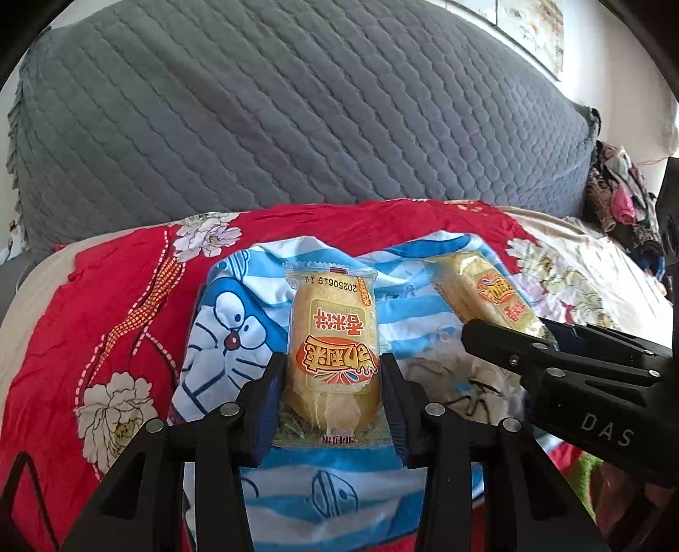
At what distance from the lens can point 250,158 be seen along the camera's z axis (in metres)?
0.404

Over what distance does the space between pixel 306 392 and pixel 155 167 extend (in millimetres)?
473

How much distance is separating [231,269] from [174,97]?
37.7 centimetres

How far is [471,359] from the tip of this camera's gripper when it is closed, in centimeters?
9.7

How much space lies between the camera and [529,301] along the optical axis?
0.270 meters

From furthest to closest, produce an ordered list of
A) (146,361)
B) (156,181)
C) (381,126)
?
(381,126) → (156,181) → (146,361)

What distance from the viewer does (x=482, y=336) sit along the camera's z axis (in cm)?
11.4

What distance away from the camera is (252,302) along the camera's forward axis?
0.223 meters

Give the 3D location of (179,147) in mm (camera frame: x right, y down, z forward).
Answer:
(-271, -249, 346)

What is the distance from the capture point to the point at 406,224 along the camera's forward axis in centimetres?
37.3

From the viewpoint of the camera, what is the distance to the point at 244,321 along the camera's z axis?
21.6 centimetres

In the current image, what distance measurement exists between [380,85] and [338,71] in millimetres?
91

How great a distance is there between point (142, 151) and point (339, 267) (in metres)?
0.454

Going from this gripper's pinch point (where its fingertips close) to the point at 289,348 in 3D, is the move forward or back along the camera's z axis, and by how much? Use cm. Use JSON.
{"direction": "back", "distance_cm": 2.2}

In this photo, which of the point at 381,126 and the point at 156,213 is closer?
the point at 156,213

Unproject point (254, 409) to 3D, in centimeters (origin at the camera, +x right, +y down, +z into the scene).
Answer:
(-2.7, 3.9, 7.7)

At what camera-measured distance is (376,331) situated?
12.0cm

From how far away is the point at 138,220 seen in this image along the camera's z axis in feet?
1.238

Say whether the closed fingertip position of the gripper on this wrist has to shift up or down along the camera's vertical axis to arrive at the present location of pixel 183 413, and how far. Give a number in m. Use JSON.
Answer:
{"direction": "down", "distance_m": 0.033}

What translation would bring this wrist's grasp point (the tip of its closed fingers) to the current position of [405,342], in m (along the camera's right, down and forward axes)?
(0.062, 0.010, 0.094)

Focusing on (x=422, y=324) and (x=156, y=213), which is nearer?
(x=422, y=324)

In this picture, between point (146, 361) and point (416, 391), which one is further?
point (146, 361)

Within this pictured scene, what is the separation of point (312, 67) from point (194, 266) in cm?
39.7

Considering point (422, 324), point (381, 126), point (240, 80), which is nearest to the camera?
point (422, 324)

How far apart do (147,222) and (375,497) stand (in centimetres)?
52.8

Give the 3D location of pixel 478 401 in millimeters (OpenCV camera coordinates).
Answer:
(89, 69, 137)

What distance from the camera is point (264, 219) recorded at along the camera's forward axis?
37.3 centimetres
